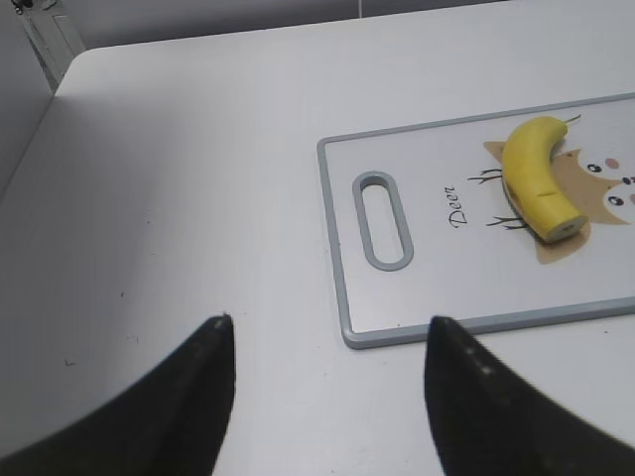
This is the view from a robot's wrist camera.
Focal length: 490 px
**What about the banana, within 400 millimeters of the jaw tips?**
yes

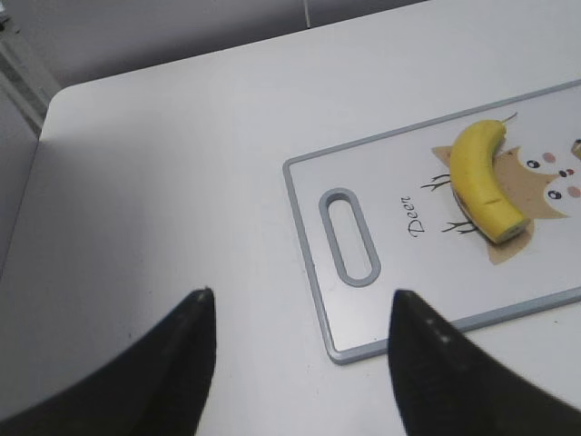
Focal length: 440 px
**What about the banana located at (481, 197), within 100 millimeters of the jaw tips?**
no

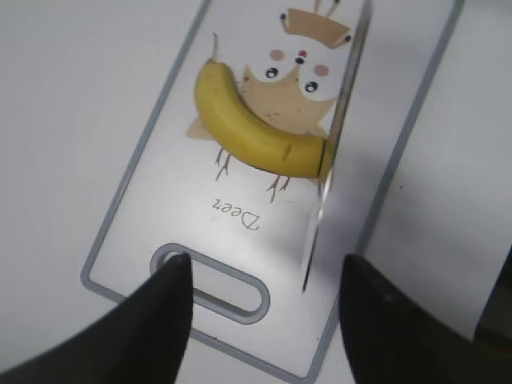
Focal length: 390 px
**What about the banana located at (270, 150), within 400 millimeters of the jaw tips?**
yes

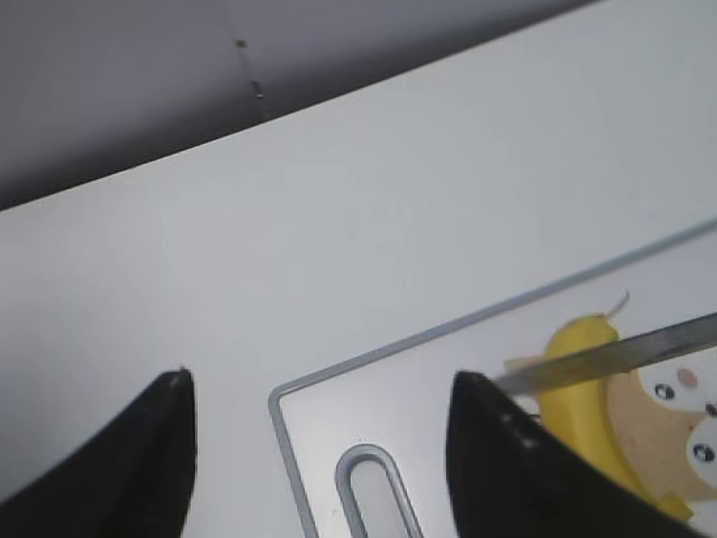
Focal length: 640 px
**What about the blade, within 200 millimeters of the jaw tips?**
no

